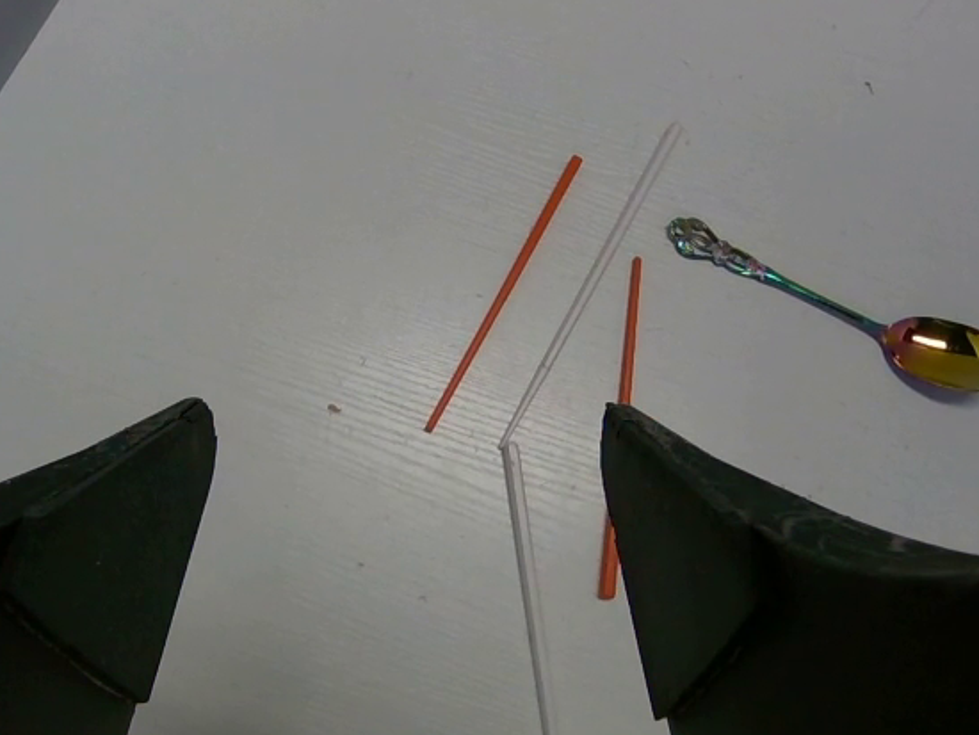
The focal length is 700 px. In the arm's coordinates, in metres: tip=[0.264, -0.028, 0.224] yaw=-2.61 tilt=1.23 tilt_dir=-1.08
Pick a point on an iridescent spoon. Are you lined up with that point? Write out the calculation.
Iridescent spoon: at (944, 353)
Going straight down, the gripper lands at: (369, 512)
Gap right in the image ~ 0.307 m
Gap up in the image ~ 0.086 m
Image right, in the arm's axes = (cos(yaw), sin(yaw)) = (cos(-2.61), sin(-2.61)) = (-0.862, -0.507)
Image up, in the arm's axes = (-sin(yaw), cos(yaw)) = (0.507, -0.862)
Move = gap right * image right + gap up * image up = 0.307 * (-0.862, -0.507) + 0.086 * (0.507, -0.862) = (-0.221, -0.230) m
New position = tip + move = (0.264, -0.028) + (-0.221, -0.230) = (0.043, -0.258) m
Length of the move = sqrt((-0.221)**2 + (-0.230)**2) = 0.319 m
Lined up (within 0.02 m)? 0.319 >= 0.02, so no
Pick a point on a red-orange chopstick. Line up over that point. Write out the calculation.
Red-orange chopstick: at (575, 161)
Going straight down, the gripper lands at: (369, 512)
Gap right in the image ~ 0.114 m
Gap up in the image ~ 0.206 m
Image right, in the arm's axes = (cos(yaw), sin(yaw)) = (cos(-2.61), sin(-2.61)) = (-0.862, -0.507)
Image up, in the arm's axes = (-sin(yaw), cos(yaw)) = (0.507, -0.862)
Move = gap right * image right + gap up * image up = 0.114 * (-0.862, -0.507) + 0.206 * (0.507, -0.862) = (0.006, -0.235) m
New position = tip + move = (0.264, -0.028) + (0.006, -0.235) = (0.270, -0.263) m
Length of the move = sqrt(0.006**2 + (-0.235)**2) = 0.235 m
Lined up already (within 0.02 m)? 0.235 >= 0.02, so no
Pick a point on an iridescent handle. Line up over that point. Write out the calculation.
Iridescent handle: at (695, 241)
Going straight down, the gripper lands at: (369, 512)
Gap right in the image ~ 0.185 m
Gap up in the image ~ 0.158 m
Image right, in the arm's axes = (cos(yaw), sin(yaw)) = (cos(-2.61), sin(-2.61)) = (-0.862, -0.507)
Image up, in the arm's axes = (-sin(yaw), cos(yaw)) = (0.507, -0.862)
Move = gap right * image right + gap up * image up = 0.185 * (-0.862, -0.507) + 0.158 * (0.507, -0.862) = (-0.079, -0.230) m
New position = tip + move = (0.264, -0.028) + (-0.079, -0.230) = (0.185, -0.258) m
Length of the move = sqrt((-0.079)**2 + (-0.230)**2) = 0.243 m
Lined up already (within 0.02 m)? 0.243 >= 0.02, so no
